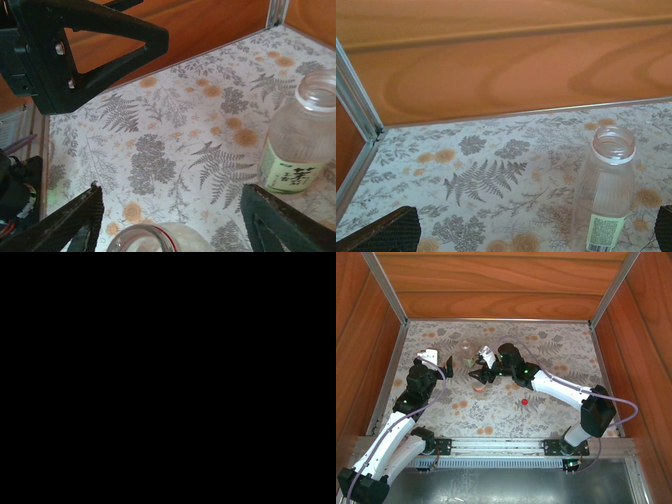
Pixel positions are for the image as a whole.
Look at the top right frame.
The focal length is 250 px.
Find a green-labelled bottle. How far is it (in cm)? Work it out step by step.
Position in the image: (605, 194)
Edges: (577, 185), (632, 196)
Size in the image = sqrt((632 - 577)^2 + (196 - 185)^2) = 56 px
Physical size ≈ 5.8 cm
Depth = focal length * physical size / size in the image = 250 * 5.8 / 56 = 25.9 cm
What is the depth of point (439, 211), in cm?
40.4
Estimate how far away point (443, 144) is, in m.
0.533
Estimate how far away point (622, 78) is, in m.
0.623
